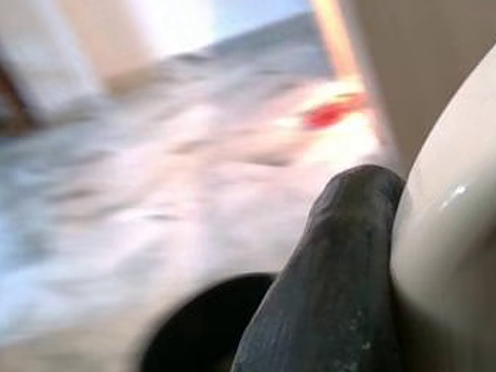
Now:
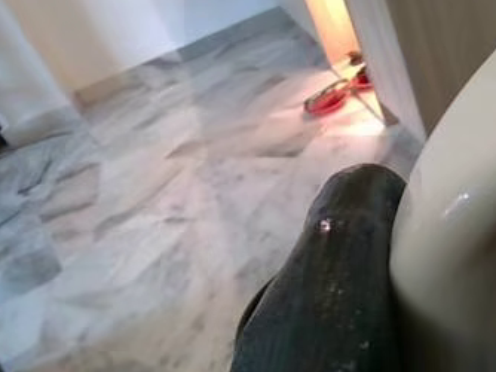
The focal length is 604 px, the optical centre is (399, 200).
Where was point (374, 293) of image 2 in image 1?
on the gripper
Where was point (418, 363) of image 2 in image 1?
on the gripper
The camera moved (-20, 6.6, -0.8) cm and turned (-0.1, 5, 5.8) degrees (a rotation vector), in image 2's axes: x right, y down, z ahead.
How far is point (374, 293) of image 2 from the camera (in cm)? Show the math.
Same point in image 1: it moves with the camera, so can't triangulate
Depth by eye: about 6.3 cm
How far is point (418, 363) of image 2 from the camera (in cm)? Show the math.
Same point in image 1: it moves with the camera, so can't triangulate
Depth by eye: about 7.2 cm
